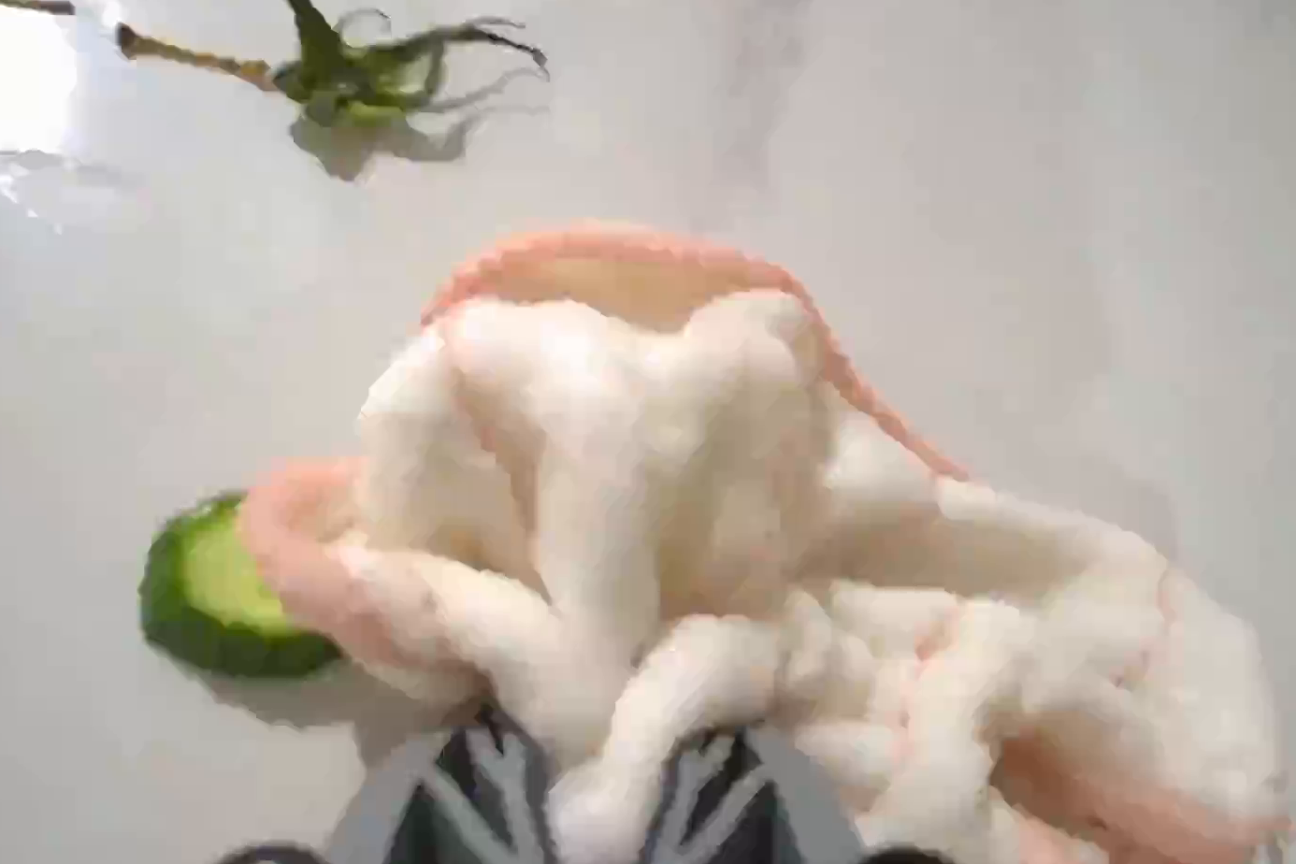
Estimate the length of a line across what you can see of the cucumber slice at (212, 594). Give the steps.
Actual size ≈ 2.3 cm
Edges: (168, 522), (264, 680)
Size in the image = √((264 − 168)² + (680 − 522)²) = 185 px
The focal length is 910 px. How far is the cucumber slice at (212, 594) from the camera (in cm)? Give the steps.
Depth = focal length × actual size / size in the image = 910 × 2.3 / 185 = 11.3 cm
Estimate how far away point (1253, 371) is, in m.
0.186
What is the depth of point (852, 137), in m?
0.184
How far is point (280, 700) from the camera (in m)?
0.112
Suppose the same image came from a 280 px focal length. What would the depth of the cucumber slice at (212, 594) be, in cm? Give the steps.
Depth = focal length × actual size / size in the image = 280 × 2.3 / 185 = 3.5 cm
